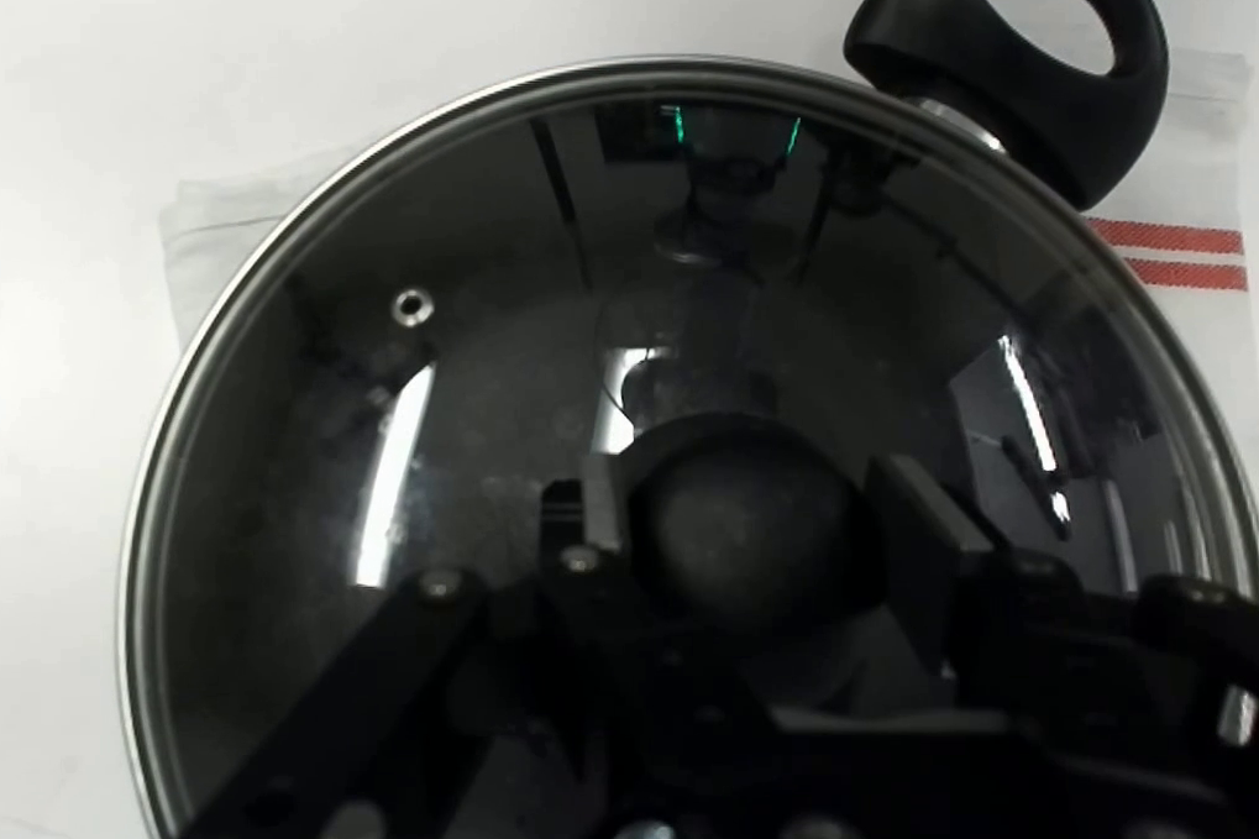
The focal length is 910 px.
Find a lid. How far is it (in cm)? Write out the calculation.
Pixel: (665, 240)
Edge pixels: (138, 502), (1132, 279)
Size in the image = sqrt((1132 - 138)**2 + (502 - 279)**2) = 1019 px
Actual size ~ 23.4 cm
Distance = focal length * actual size / size in the image = 910 * 23.4 / 1019 = 20.9 cm
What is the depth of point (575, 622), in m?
0.112
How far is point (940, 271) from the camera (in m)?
0.230
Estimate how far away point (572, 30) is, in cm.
34.8
